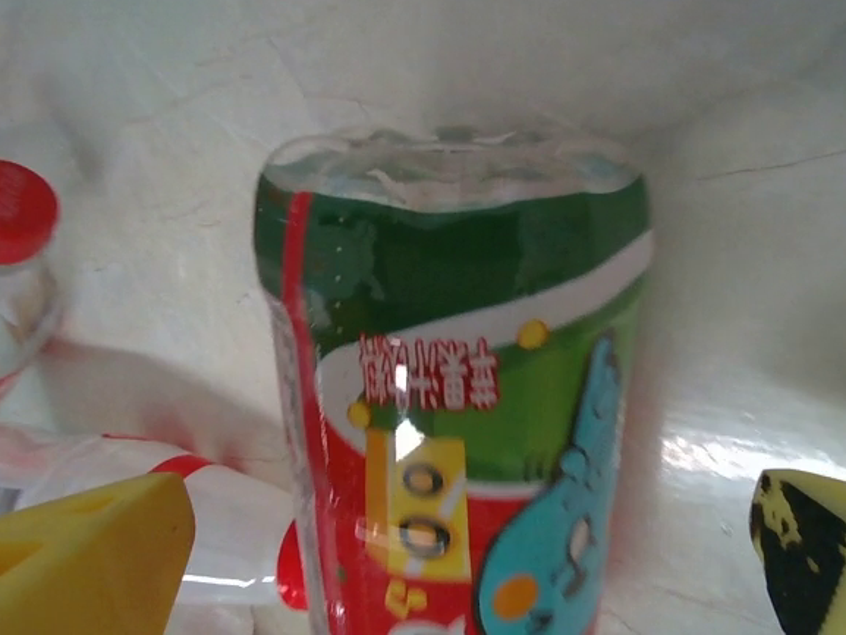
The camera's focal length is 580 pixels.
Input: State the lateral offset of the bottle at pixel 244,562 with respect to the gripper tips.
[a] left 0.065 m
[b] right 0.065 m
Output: a
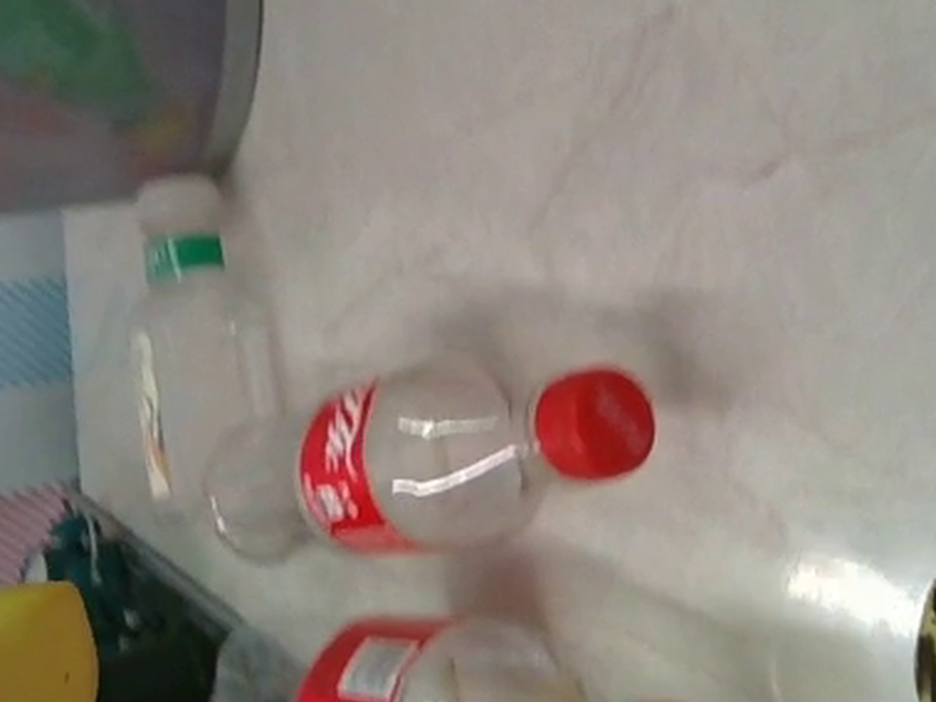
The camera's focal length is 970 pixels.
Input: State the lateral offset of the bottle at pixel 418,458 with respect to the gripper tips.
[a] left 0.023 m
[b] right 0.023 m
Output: a
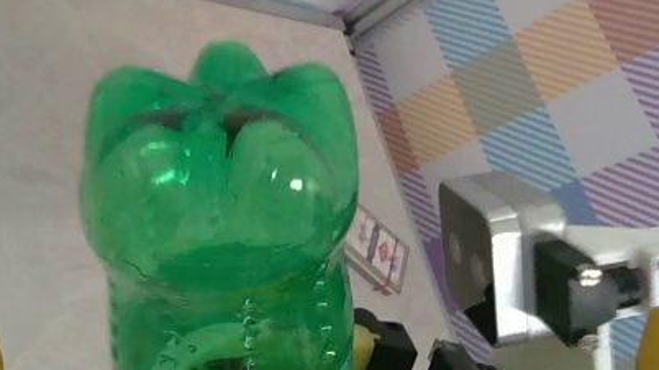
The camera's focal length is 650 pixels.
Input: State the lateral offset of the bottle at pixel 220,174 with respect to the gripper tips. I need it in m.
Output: Left 0.018 m
